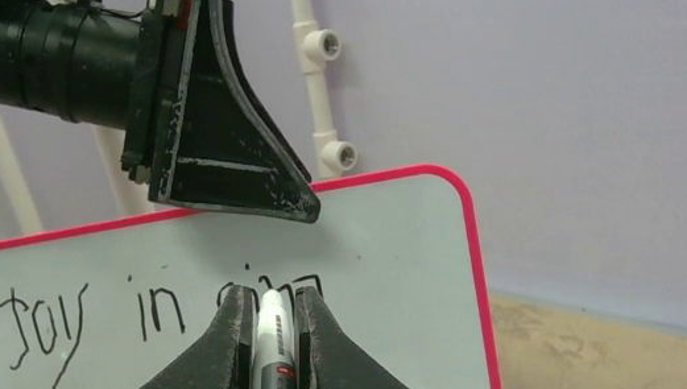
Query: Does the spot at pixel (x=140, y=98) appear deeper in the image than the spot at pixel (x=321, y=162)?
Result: No
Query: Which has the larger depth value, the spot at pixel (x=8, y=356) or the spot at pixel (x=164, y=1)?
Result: The spot at pixel (x=8, y=356) is further away.
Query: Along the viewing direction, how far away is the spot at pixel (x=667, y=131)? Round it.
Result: I'd say 56 centimeters.
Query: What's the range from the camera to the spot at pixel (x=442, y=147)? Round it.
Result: 72 centimeters.
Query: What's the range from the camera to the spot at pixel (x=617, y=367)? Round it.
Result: Roughly 55 centimeters.
